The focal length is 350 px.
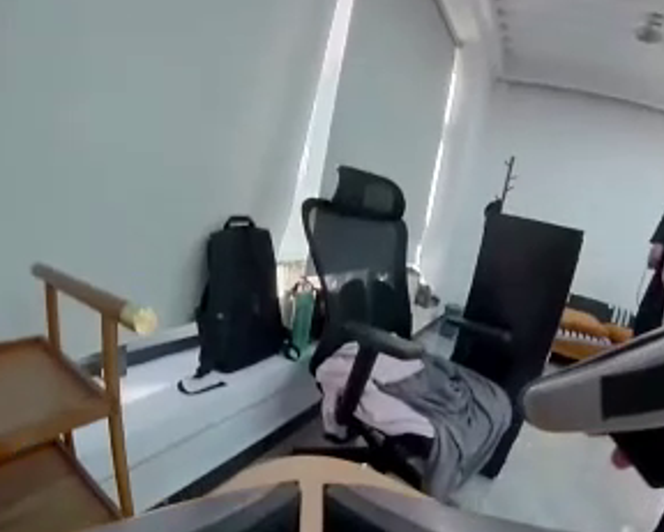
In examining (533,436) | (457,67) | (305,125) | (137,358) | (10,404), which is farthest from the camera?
(457,67)

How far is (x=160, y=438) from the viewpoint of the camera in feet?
2.558

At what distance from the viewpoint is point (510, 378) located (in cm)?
126.4

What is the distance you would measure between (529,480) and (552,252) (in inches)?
44.89

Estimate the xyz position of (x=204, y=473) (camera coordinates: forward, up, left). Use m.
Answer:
(0.962, -0.670, 0.416)

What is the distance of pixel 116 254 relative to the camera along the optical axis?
85.1cm

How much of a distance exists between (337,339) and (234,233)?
19.87 inches

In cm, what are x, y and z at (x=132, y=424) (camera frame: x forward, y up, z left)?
(72.4, -38.5, 49.4)

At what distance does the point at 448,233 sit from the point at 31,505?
3253 millimetres

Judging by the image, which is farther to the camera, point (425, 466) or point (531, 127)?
point (531, 127)

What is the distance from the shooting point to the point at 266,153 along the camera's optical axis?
50.68 inches

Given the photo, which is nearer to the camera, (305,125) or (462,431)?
(462,431)

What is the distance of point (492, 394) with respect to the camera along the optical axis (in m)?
1.034

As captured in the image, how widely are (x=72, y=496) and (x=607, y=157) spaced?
474.3 centimetres

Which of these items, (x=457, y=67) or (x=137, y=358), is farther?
(x=457, y=67)

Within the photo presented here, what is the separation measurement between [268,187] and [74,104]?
0.756 m

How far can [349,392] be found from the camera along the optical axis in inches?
35.76

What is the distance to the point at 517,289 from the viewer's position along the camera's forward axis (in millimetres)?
1259

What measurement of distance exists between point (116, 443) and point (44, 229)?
0.571 meters

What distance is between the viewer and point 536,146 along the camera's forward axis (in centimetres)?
358.5

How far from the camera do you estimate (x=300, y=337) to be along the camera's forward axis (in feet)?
4.496

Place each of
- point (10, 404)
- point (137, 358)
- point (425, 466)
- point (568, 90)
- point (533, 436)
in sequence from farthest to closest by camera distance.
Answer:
point (568, 90), point (533, 436), point (137, 358), point (425, 466), point (10, 404)

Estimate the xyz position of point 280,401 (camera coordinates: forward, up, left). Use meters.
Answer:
(1.269, -0.527, 0.200)
